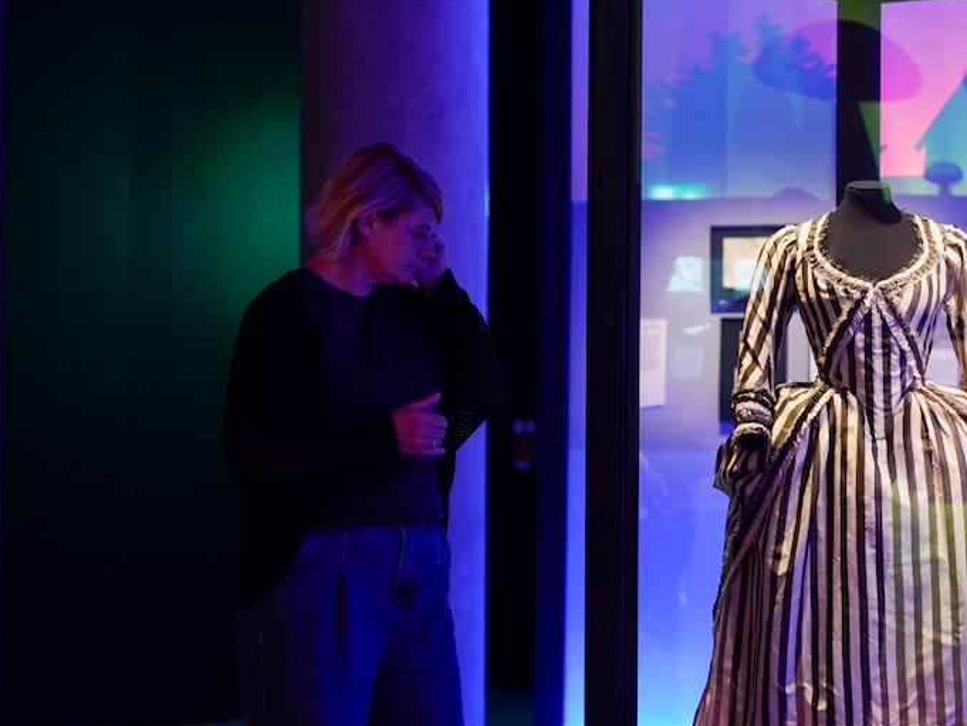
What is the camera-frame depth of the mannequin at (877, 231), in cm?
495.3
